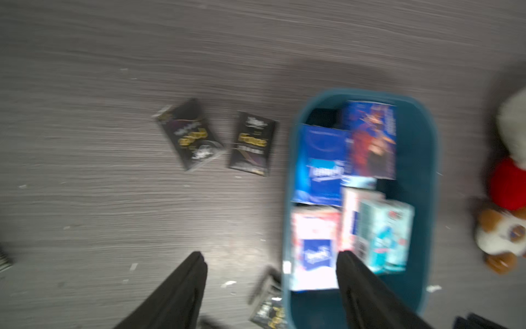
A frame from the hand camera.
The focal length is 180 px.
To grab the blue packet @ (x=320, y=165) from the side while staying clear of the black packet @ (x=183, y=121), approach from its left or right side, camera's view?

right

To keep the black packet @ (x=183, y=121) in view, which half of the photo should you cover, the right or left?

right

A person stands in front of the camera, facing it. Which of their hands, left or right, is farther from the box @ (x=369, y=121)?

right

